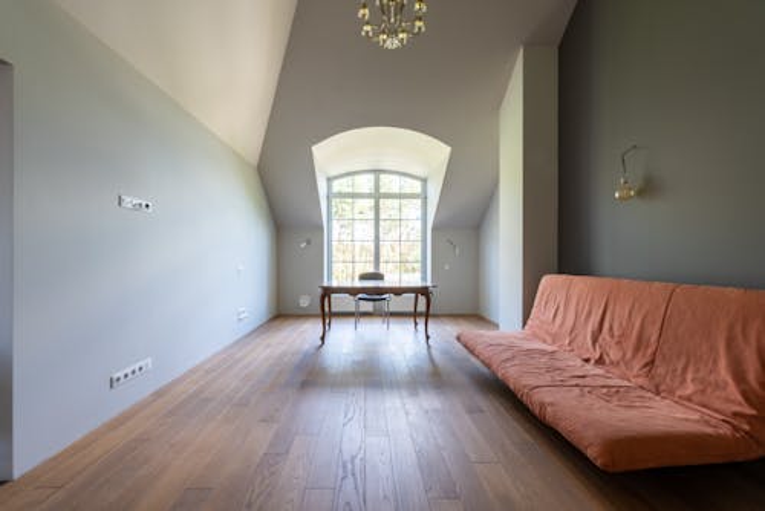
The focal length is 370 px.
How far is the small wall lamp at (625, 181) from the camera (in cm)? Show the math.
Opposite edges: (631, 145), (626, 200)
Actual size ≈ 38.0 cm
Size in pixels = √((631 - 626)² + (200 - 145)²) = 55 px
Depth = focal length · actual size / size in pixels = 370 · 38.0 / 55 = 255.6 cm
